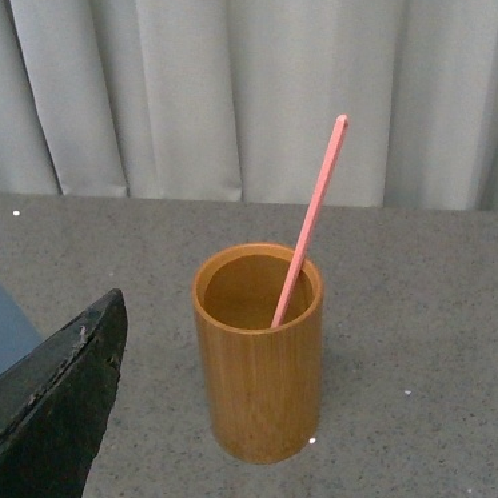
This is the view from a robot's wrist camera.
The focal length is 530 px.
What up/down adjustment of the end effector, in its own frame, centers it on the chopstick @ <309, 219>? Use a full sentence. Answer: For the arm to point straight at the chopstick @ <309, 219>, its up/down shift in the gripper's own frame is 4.7 in down.
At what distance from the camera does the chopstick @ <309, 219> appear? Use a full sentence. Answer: The chopstick @ <309, 219> sits 13.3 in from the camera.
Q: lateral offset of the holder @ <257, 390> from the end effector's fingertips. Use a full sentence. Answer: The TCP must translate sideways to align with the holder @ <257, 390>, by 1.1 in to the left.
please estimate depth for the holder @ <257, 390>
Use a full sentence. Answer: From the lens, the holder @ <257, 390> is about 12.6 in away.
